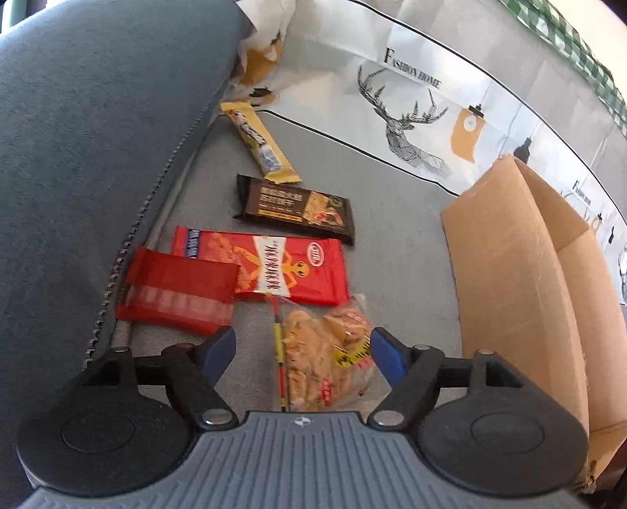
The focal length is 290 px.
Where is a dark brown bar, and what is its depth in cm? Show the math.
Position in the image: (296, 208)
Opposite edges: (237, 197), (354, 223)
Size in pixels = √((354 − 237)² + (223 − 197)²) = 120 px
True size ≈ 11.0 cm
Depth = focal length × true size / size in pixels = 290 × 11.0 / 120 = 26.6 cm
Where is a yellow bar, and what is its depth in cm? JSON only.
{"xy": [259, 143], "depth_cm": 26.7}
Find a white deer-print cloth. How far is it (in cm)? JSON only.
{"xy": [412, 118], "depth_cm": 45.3}
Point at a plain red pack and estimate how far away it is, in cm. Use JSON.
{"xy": [176, 292], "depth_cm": 18.3}
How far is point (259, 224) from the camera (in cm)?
24.9
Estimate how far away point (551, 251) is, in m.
0.181
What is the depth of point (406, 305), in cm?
26.5
